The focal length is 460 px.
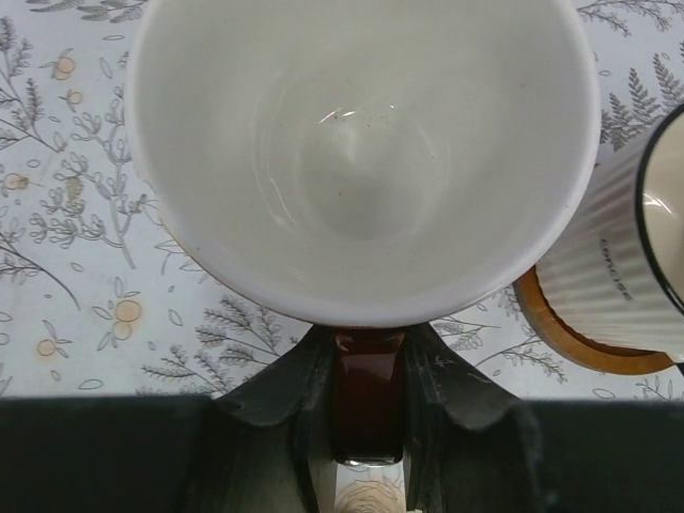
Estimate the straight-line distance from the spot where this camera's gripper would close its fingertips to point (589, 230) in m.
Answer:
0.086

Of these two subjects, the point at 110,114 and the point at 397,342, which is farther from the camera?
the point at 110,114

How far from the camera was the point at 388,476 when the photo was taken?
0.721 feet

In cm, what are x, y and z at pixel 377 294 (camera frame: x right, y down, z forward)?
(0.8, 0.9, 10.5)

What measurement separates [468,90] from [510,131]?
1.8 cm

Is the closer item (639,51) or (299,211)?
(299,211)

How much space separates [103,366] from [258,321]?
0.258ft

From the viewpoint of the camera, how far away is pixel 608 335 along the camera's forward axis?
186 millimetres

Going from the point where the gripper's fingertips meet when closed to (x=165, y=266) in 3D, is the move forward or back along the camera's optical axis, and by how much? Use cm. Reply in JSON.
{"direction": "forward", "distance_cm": 9.5}

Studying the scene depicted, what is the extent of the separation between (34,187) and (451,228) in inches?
9.22

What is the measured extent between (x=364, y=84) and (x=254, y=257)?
0.064 m

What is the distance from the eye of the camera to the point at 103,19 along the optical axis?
0.886ft

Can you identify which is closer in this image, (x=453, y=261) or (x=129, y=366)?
(x=453, y=261)

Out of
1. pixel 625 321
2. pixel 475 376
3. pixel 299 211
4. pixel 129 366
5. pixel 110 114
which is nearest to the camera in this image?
pixel 475 376

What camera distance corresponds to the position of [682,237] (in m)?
0.216

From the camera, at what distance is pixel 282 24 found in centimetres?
12.7

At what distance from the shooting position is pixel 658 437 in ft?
0.101

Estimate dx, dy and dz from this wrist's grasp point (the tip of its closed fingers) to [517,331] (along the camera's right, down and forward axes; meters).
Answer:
(0.079, 0.018, 0.079)

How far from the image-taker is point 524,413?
0.039m

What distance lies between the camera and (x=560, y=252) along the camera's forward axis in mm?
190

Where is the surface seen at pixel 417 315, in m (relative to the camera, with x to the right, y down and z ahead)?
(0.017, 0.013, 0.099)

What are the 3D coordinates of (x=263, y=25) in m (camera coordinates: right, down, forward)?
(-0.021, -0.062, 0.126)

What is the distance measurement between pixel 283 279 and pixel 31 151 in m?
0.222

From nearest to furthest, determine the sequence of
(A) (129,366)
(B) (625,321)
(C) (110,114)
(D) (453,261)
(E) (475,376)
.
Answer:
(E) (475,376)
(D) (453,261)
(B) (625,321)
(A) (129,366)
(C) (110,114)

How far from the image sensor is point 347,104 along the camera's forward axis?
0.140 m

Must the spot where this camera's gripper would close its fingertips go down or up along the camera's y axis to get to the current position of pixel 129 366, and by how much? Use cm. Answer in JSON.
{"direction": "down", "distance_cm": 3.4}

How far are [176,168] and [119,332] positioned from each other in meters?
0.158
